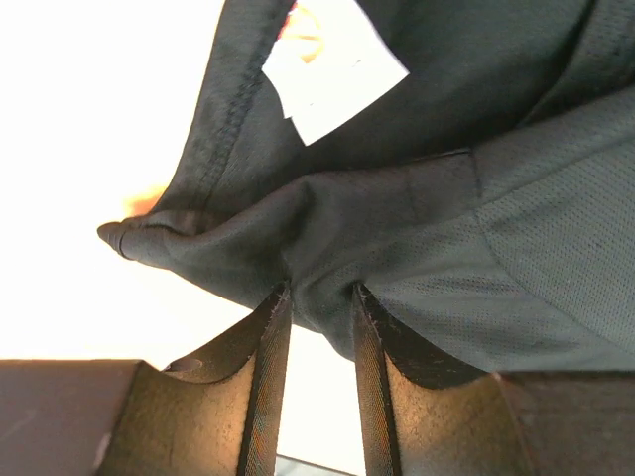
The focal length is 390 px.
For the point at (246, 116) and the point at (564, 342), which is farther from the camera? point at (564, 342)
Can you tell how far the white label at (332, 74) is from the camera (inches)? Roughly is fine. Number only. 4
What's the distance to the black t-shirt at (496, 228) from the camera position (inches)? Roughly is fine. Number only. 4
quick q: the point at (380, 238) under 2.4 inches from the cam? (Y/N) N.
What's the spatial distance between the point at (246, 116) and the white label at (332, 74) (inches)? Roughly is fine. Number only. 1
